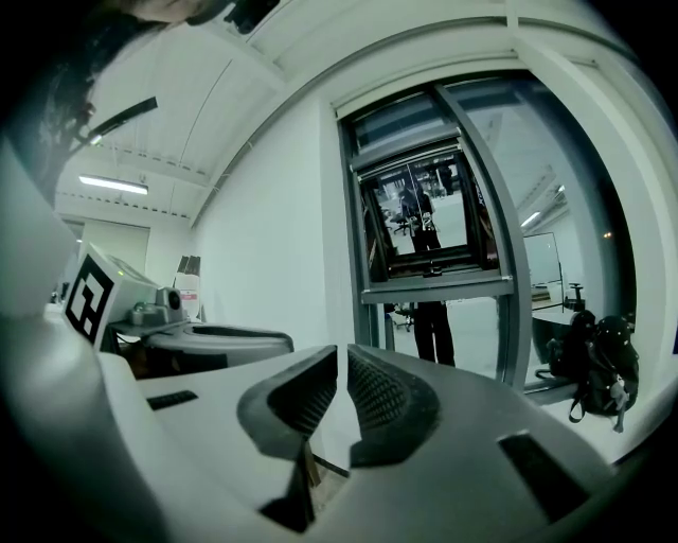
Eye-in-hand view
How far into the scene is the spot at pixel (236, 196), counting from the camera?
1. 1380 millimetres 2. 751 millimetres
1.
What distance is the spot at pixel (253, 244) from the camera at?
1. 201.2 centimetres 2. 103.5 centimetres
2.
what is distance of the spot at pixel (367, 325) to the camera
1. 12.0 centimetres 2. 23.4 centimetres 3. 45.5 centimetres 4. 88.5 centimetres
4.
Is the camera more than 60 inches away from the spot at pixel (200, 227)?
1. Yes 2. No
1.
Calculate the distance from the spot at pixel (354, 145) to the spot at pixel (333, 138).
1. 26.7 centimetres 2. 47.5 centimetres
1.
